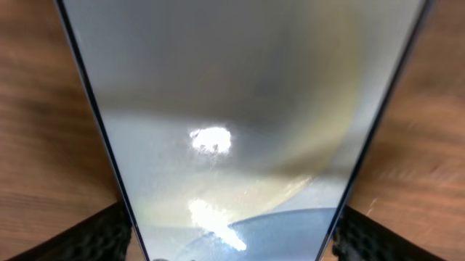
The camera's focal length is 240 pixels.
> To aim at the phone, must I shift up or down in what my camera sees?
Up
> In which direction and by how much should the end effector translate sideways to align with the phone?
Right by 0.1 inches
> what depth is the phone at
2.5 inches
